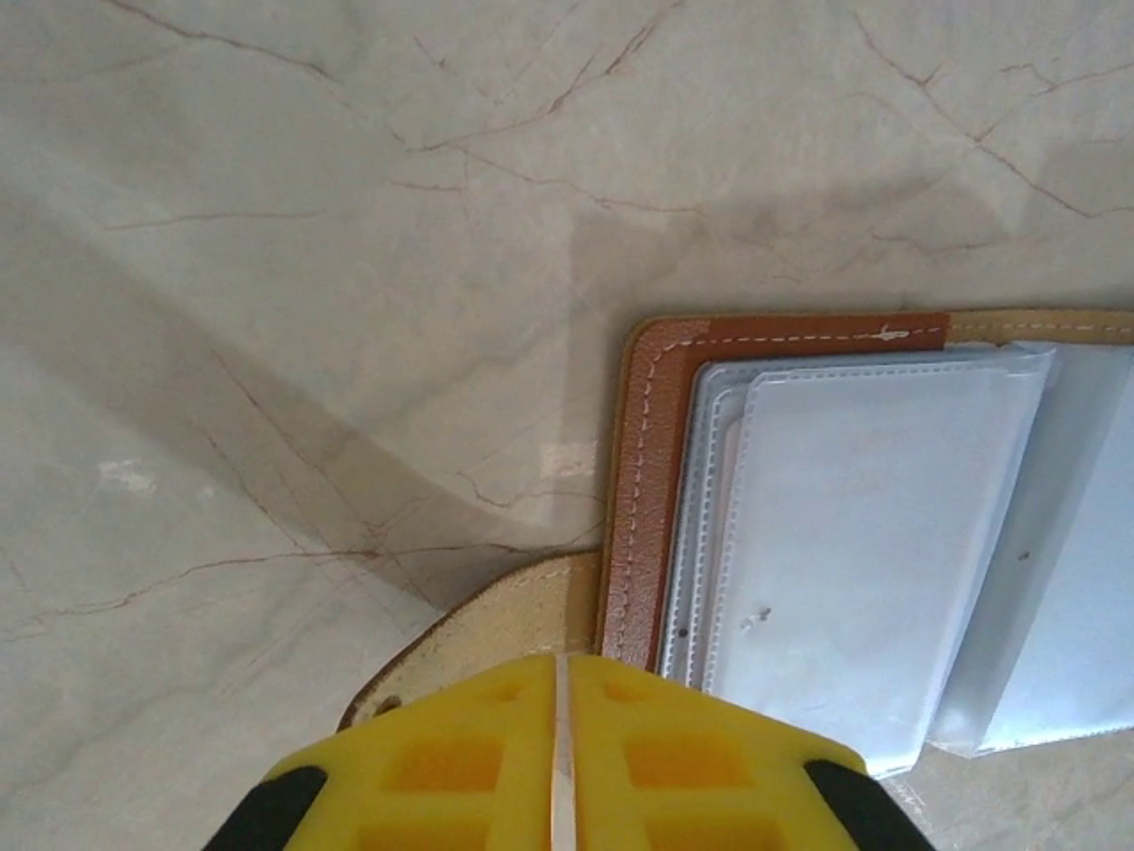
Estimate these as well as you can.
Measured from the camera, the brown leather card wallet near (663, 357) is 10.4 centimeters away.
